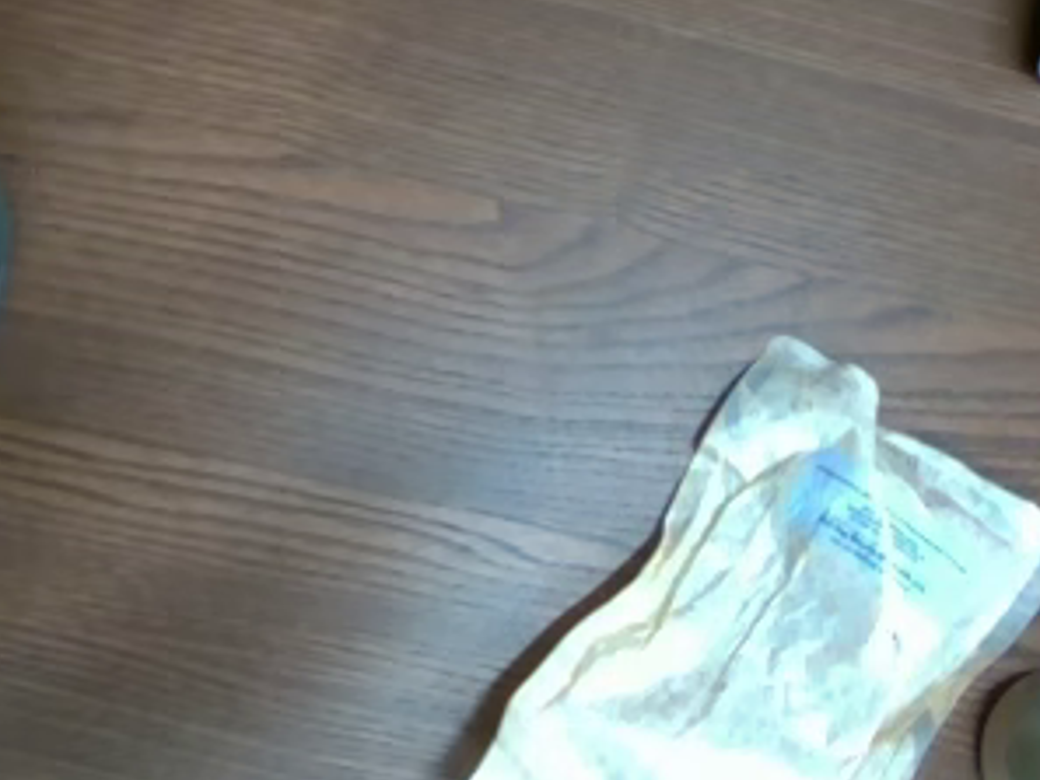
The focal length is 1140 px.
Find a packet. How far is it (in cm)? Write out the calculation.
Position in the image: (726, 718)
Edges: (635, 579), (912, 775)
Size in the image = √((912 - 635)² + (775 - 579)²) = 339 px
Real size ≈ 12.3 cm
Depth = focal length · real size / size in the image = 1140 · 12.3 / 339 = 41.4 cm
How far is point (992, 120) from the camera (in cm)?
49.3
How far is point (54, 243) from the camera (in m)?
0.429
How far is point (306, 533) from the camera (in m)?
0.427
